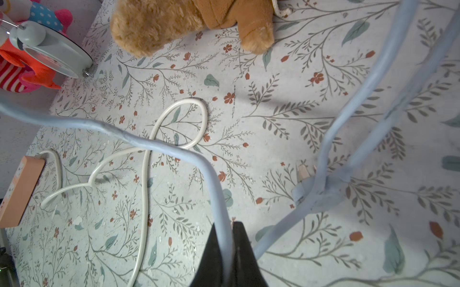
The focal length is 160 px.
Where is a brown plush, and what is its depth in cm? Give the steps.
Pixel: (147, 23)
Opposite edges: (110, 28), (272, 28)
Size in the image = 272 - 110 = 162 px
Real size ~ 19.9 cm
Distance from the camera = focal length * real size / size in the image = 160 * 19.9 / 162 = 19.7 cm
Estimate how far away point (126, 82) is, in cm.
35.4
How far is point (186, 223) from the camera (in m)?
0.207
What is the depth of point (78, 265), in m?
0.274
